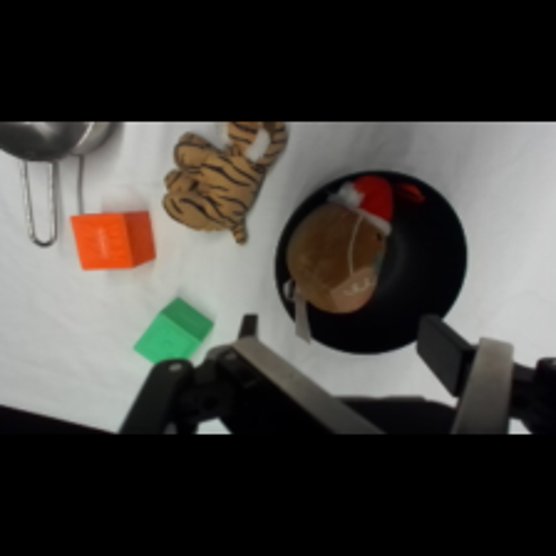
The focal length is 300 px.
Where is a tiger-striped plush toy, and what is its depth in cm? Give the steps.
Location: (212, 189)
Opposite edges: (175, 149), (259, 185)
Apparent size = √((259 − 175)² + (185 − 149)²) = 91 px
Actual size ≈ 8.0 cm
Depth = focal length × actual size / apparent size = 300 × 8.0 / 91 = 26.4 cm
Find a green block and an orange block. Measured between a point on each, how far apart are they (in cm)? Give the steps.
Green block: at (177, 331), depth ≈ 31.8 cm
Orange block: at (105, 242), depth ≈ 29.7 cm
Offset across the image ≈ 11.2 cm
Depth offset = 31.8 − 29.7 = 2.1 cm
Distance = √(offset across the image² + depth offset²) = √(11.2² + 2.1²) = 11.4 cm
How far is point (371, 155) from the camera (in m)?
0.310
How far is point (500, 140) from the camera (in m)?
0.301
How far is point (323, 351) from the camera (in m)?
0.368
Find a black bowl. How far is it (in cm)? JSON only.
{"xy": [425, 264], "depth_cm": 31.5}
